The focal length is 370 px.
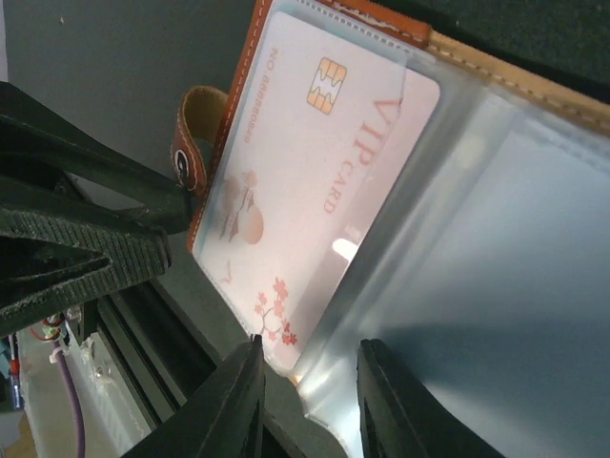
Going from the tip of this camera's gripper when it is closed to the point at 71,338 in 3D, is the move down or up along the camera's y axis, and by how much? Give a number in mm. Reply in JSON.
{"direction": "down", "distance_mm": 64}

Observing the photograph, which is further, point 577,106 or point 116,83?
point 116,83

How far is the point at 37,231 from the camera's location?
0.095 meters

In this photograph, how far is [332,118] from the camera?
0.089m

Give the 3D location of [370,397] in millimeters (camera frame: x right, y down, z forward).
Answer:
(15, 37, 83)

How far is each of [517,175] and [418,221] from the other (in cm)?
2.1

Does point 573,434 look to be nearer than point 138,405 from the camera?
Yes

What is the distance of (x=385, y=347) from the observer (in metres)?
0.086

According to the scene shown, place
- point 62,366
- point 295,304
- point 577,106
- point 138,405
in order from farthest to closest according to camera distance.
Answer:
1. point 62,366
2. point 138,405
3. point 295,304
4. point 577,106

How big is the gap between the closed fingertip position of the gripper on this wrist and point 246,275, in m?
0.036

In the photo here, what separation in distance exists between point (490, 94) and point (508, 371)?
0.055 meters

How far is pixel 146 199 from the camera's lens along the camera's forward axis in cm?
12.6

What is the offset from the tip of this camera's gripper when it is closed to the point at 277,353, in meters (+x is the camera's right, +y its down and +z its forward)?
(-0.010, 0.004, 0.016)

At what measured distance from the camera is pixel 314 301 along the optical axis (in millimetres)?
100

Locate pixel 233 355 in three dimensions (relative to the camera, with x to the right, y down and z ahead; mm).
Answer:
(-15, 27, 82)

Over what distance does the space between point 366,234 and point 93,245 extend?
72 millimetres

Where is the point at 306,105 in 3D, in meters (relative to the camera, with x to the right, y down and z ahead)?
(0.001, -0.031, 0.094)

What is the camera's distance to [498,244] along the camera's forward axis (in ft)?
0.226

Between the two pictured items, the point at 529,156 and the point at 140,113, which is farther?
the point at 140,113

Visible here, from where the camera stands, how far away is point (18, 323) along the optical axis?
0.359 ft

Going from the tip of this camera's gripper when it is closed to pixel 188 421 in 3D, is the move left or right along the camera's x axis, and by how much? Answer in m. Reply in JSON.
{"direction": "left", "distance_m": 0.020}

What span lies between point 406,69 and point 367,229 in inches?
1.38

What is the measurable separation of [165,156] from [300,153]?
10.2cm

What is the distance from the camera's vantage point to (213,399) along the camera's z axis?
0.208 ft

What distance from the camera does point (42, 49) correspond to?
0.321m

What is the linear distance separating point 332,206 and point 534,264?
4.5cm

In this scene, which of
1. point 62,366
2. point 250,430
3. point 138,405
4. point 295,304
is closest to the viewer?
point 250,430
